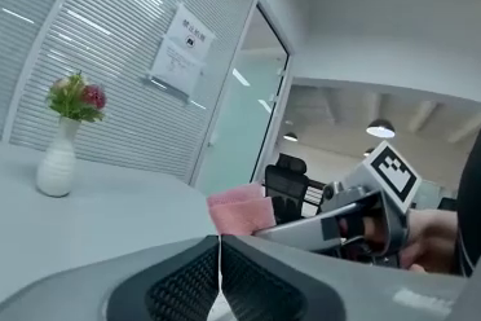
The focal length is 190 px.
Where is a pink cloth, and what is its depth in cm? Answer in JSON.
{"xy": [242, 210], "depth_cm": 17.1}
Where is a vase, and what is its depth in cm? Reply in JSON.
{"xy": [54, 174], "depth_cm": 39.0}
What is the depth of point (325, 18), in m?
2.45
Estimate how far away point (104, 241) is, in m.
0.33
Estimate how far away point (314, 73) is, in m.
2.34
